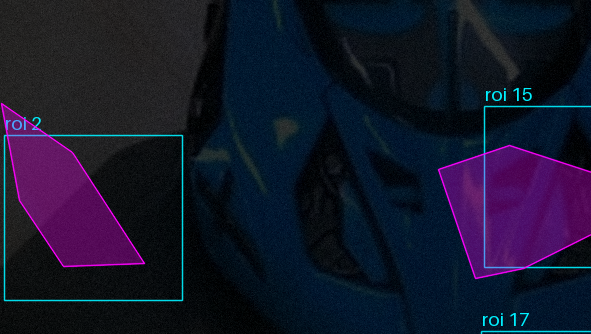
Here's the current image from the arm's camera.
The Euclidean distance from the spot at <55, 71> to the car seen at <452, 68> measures 77 mm.
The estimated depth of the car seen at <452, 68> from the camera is 78 mm.
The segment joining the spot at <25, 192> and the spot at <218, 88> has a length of 51 mm.
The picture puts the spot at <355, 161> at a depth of 77 mm.
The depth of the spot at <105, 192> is 79 mm.
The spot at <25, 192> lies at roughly 119 mm from the camera.
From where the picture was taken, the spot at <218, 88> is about 82 mm away.
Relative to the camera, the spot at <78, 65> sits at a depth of 129 mm.
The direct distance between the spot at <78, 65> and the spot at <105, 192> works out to 56 mm.
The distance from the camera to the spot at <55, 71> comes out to 129 mm.
